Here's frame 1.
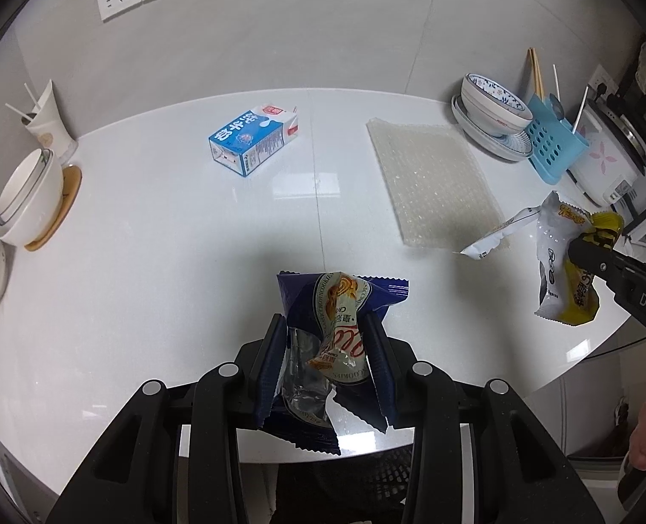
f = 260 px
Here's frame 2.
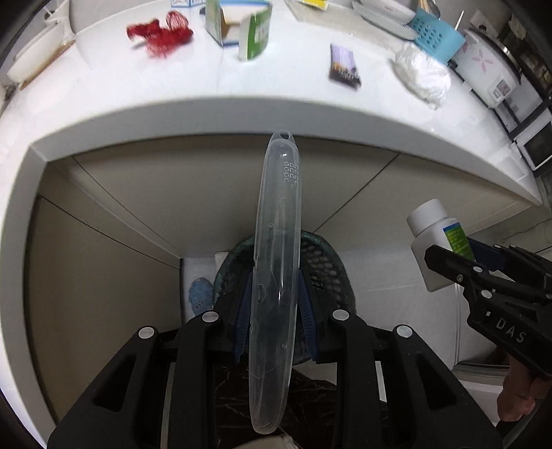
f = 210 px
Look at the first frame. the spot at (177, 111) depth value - 14.6in.
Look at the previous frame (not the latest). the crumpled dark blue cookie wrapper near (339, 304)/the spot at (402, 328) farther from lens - The spot at (402, 328).
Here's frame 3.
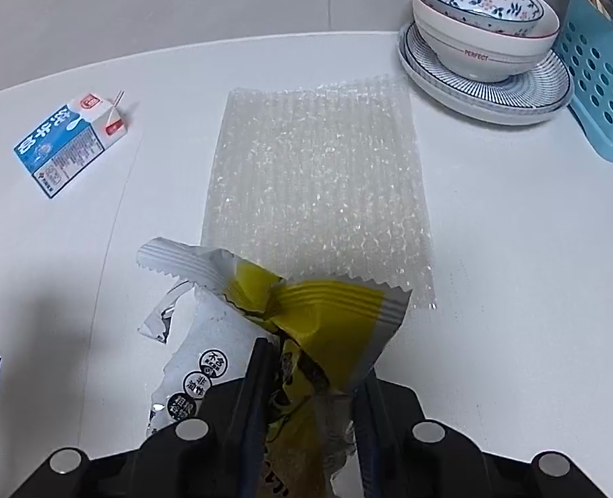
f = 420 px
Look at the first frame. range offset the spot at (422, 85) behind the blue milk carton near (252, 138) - 4.8in.
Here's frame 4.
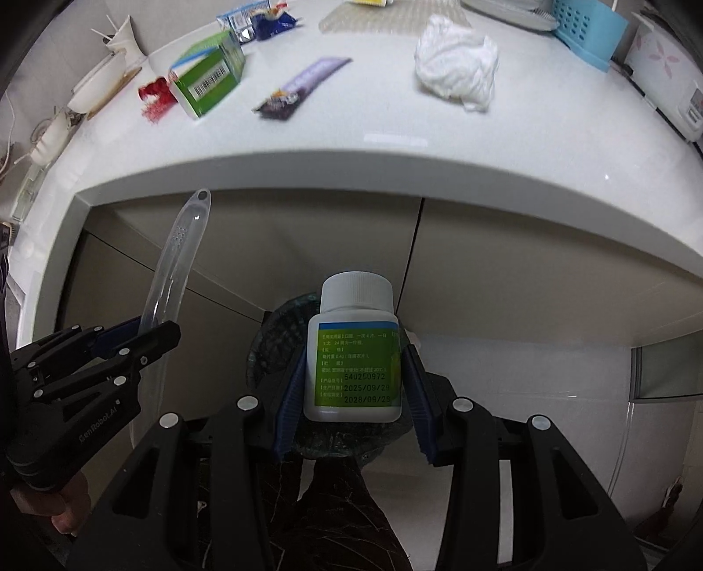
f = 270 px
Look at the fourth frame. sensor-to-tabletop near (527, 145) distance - 5.1in.
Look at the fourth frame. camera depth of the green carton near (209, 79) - 5.7in.
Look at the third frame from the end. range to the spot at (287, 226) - 5.2in.
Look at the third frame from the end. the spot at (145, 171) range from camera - 8.4in.
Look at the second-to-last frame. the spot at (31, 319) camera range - 11.6in.
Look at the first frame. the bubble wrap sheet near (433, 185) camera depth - 12.8in.
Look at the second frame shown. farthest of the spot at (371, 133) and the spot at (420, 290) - The spot at (420, 290).
